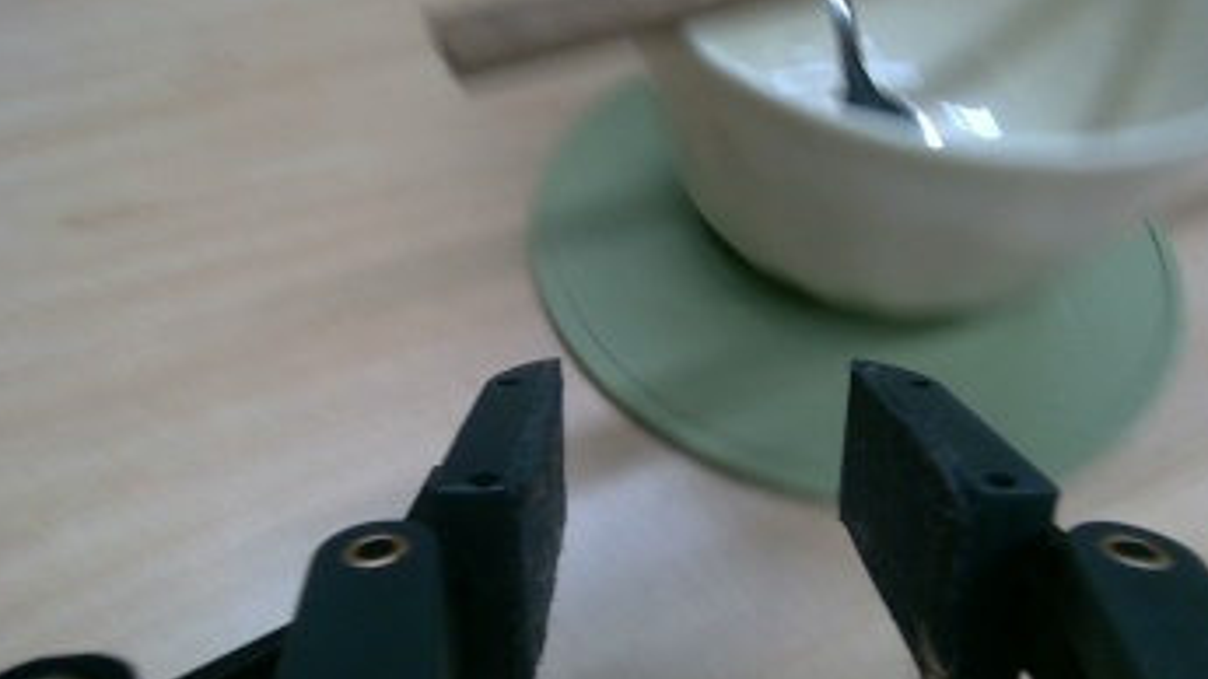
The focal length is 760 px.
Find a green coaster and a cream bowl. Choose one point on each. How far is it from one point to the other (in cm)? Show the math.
Green coaster: at (716, 355), depth ≈ 16.8 cm
Cream bowl: at (1087, 71), depth ≈ 17.3 cm
Gap in the image plane ≈ 10.8 cm
Depth gap = 17.3 - 16.8 = 0.5 cm
Total distance = sqrt(gap in the image plane^2 + depth gap^2) = sqrt(10.8^2 + 0.5^2) = 10.8 cm
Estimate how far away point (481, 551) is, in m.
0.072
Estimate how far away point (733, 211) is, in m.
0.146
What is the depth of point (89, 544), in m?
0.145
